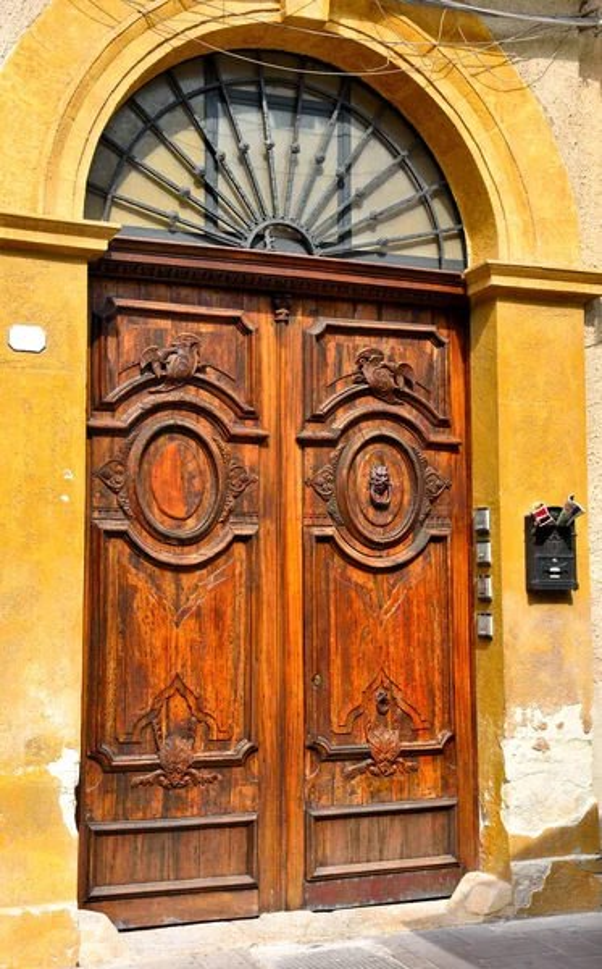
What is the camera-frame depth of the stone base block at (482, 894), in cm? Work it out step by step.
Edge pixels: (446, 903), (512, 903)
Physical size across the view ≈ 32.0 cm
Size in pixels = 512 - 446 = 66 px
Focal length ≈ 1210 px
Distance from the camera = focal length × physical size / size in pixels = 1210 × 32.0 / 66 = 586.7 cm
